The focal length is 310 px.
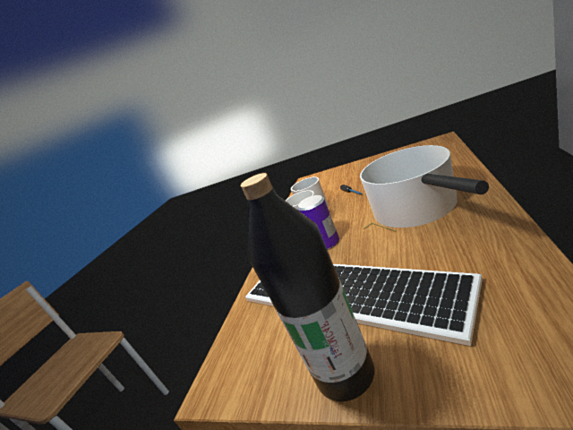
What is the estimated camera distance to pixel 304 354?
38.3 cm

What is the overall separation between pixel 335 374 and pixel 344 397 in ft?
0.15

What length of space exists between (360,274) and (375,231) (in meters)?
0.17

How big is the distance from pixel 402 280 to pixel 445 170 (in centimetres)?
27.1

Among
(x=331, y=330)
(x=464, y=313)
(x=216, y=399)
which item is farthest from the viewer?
(x=216, y=399)

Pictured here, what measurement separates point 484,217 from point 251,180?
0.53 meters

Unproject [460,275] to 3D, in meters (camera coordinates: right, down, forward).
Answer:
(0.280, 0.097, 0.495)

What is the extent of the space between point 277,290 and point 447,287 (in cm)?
30.0

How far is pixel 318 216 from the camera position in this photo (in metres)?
0.70

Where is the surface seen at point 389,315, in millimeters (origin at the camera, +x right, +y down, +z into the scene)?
(159, 156, 477)

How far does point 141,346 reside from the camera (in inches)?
85.99

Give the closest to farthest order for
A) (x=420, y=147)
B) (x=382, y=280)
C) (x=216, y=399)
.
(x=216, y=399) < (x=382, y=280) < (x=420, y=147)

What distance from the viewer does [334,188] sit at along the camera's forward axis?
106.3 cm

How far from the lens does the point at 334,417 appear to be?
1.286 ft

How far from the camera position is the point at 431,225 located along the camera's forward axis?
66.4cm

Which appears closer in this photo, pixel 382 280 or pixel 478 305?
pixel 478 305

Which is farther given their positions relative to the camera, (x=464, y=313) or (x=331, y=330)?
(x=464, y=313)

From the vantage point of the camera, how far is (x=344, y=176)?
1124 mm

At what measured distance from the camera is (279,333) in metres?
0.56

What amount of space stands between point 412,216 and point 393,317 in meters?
0.28

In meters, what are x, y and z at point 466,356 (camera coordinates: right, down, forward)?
(0.230, 0.182, 0.394)

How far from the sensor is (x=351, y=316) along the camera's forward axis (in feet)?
1.26

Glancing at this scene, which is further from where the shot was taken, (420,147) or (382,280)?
(420,147)
